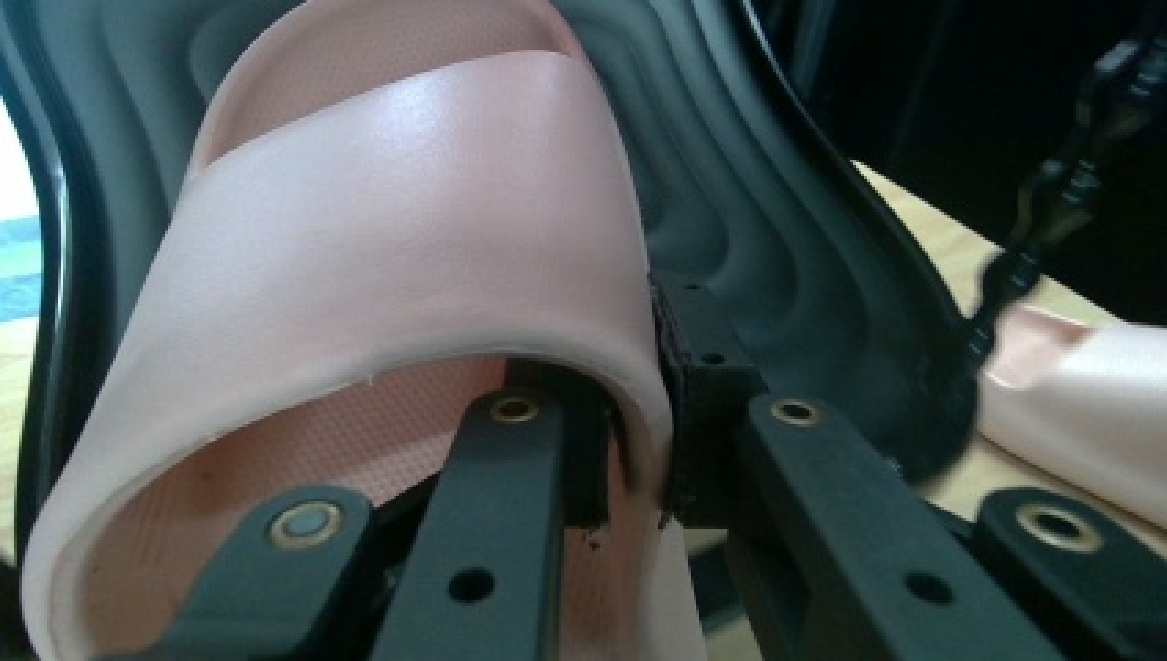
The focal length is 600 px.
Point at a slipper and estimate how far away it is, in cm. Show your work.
Pixel: (1072, 378)
Opposite edges: (1068, 480), (1093, 328)
Apparent span = √((1093 - 1068)² + (480 - 328)²) = 154 px
True span ≈ 7.7 cm
Depth = focal length · true span / apparent span = 600 · 7.7 / 154 = 30.0 cm
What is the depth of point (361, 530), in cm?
6.0
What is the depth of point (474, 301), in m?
0.080
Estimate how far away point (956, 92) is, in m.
0.600
